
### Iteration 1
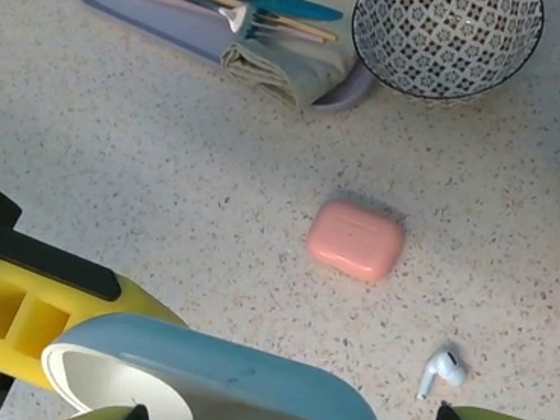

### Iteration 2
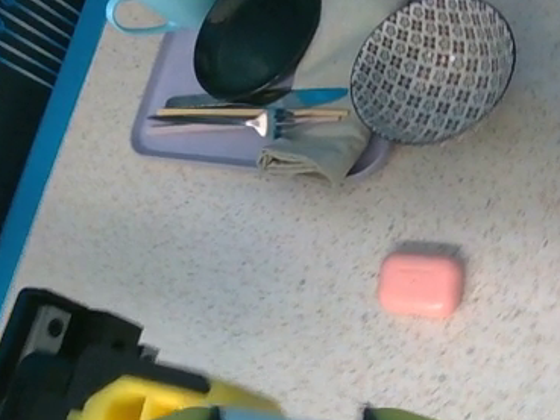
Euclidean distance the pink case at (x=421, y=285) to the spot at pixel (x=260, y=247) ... 16 centimetres
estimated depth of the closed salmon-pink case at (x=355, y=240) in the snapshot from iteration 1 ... 38 centimetres
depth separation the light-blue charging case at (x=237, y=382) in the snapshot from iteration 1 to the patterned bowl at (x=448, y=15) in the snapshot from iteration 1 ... 33 centimetres
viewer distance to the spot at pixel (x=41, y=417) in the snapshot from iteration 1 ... 42 centimetres
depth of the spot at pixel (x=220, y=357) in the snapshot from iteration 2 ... 51 centimetres
